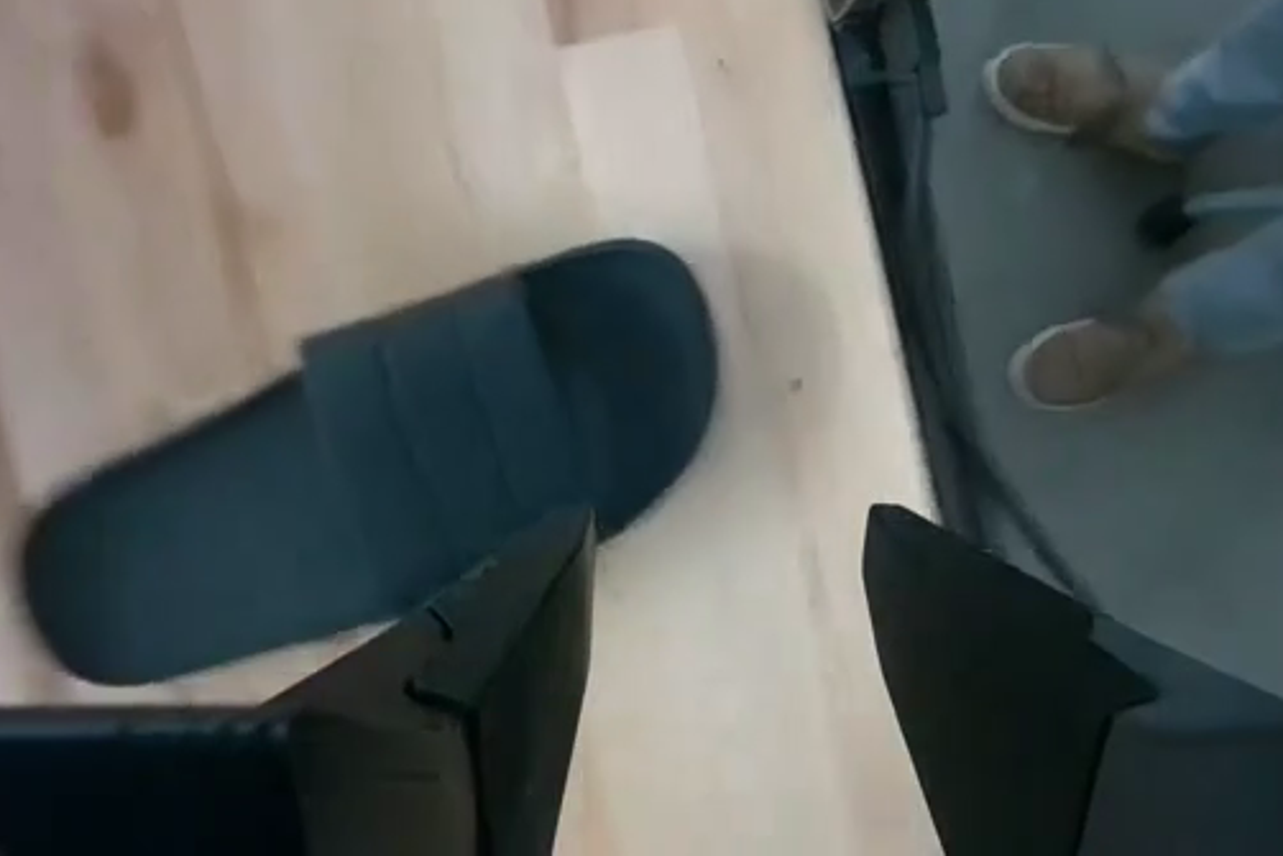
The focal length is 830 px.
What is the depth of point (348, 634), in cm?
29.7
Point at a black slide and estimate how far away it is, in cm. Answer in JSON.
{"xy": [502, 405], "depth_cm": 24.7}
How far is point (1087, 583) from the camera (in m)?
1.187
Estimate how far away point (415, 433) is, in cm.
24.0
